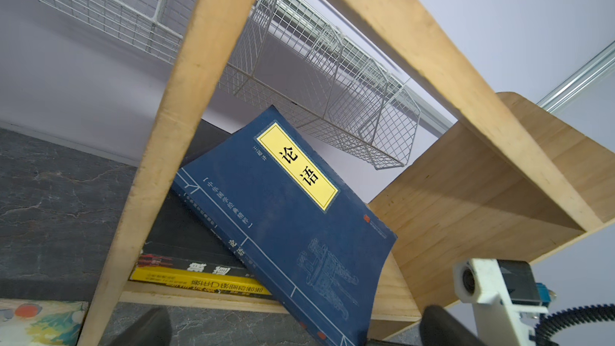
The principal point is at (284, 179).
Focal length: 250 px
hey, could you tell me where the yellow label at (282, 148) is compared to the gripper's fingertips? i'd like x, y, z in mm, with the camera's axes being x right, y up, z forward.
(-7, 79, 157)
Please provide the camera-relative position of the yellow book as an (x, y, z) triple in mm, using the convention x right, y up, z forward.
(-86, -60, 170)
